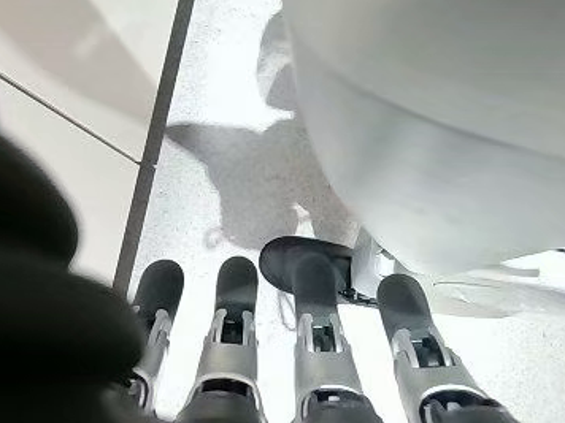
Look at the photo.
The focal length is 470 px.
The spot at pixel (154,208) lies at roughly 21.4 inches from the camera.
Seen from the camera, the spot at pixel (181,70) lies at a depth of 22.2 inches.
The spot at pixel (310,217) has a depth from the camera of 21.2 inches.
The straight-line distance between the spot at pixel (154,208) and the spot at pixel (181,70) is 6.4 inches.
The camera depth at the spot at pixel (211,259) is 21.0 inches.
The z-distance from the camera to the spot at pixel (218,222) is 21.3 inches.
